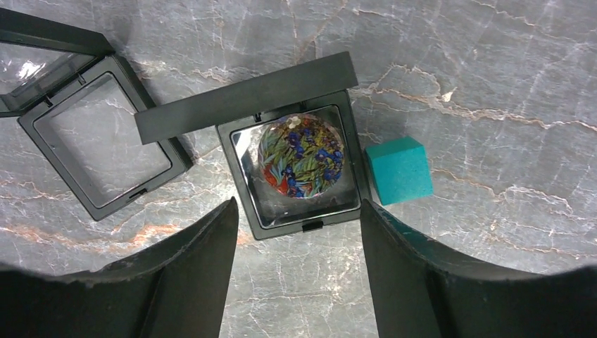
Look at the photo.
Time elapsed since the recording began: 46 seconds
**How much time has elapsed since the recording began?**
46 seconds

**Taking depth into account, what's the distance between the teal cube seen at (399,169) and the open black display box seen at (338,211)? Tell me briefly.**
~1.8 inches

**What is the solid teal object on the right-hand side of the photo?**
A teal cube

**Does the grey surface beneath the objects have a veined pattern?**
Yes, the grey surface has a veined pattern.

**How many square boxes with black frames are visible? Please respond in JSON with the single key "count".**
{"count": 2}

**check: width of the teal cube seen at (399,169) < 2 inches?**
Yep.

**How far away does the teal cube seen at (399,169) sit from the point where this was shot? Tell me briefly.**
It's about 5.6 inches away.

